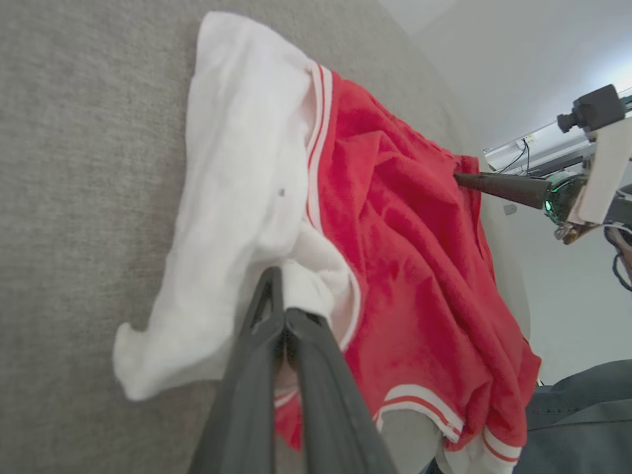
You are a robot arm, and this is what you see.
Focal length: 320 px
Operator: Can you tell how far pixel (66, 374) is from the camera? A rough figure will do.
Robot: 8 centimetres
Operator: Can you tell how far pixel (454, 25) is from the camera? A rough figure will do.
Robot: 68 centimetres
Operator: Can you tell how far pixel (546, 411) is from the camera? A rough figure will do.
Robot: 82 centimetres
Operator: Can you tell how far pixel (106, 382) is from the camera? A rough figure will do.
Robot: 9 centimetres
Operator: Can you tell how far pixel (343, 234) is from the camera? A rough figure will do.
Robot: 17 centimetres
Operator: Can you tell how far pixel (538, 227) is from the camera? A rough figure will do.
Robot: 137 centimetres
